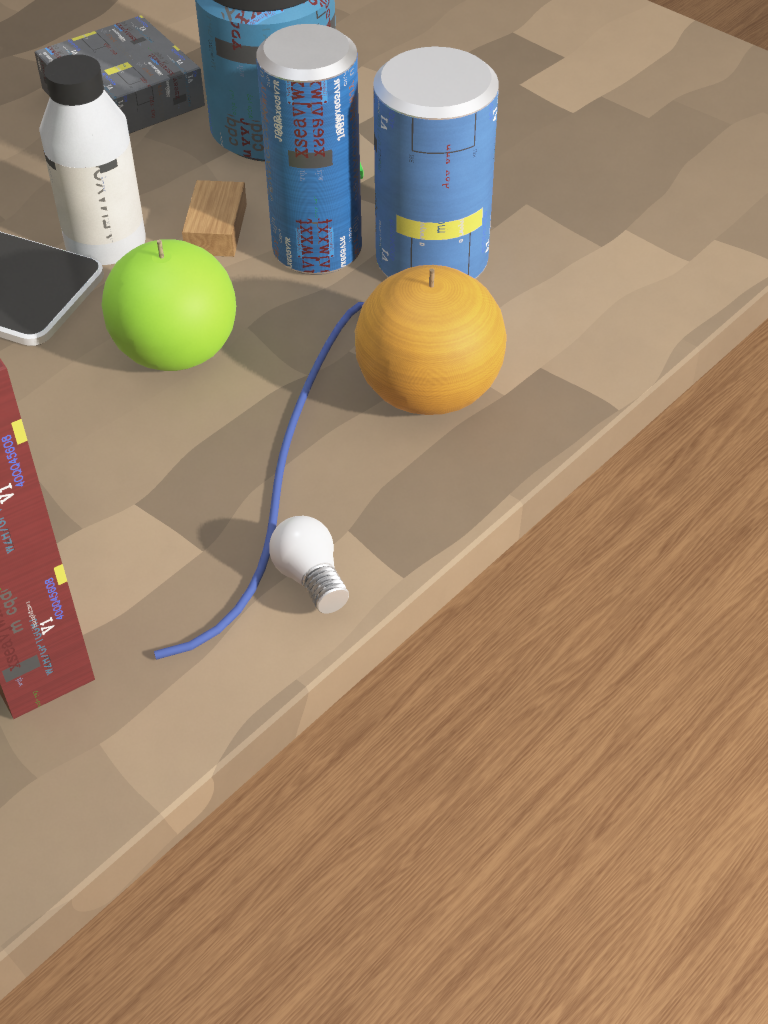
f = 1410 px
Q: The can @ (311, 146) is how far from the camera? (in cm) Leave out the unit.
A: 75.3
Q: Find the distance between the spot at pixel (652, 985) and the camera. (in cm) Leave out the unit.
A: 125.3
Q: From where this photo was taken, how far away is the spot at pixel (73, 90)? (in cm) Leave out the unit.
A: 75.4
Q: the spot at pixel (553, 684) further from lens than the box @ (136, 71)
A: Yes
